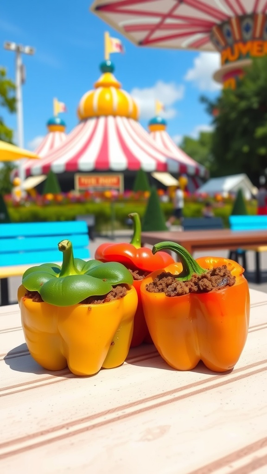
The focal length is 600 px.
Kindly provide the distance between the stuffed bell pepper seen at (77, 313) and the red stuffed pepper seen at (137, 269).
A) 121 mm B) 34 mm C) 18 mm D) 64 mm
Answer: D)
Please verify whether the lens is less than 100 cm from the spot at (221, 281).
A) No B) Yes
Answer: B)
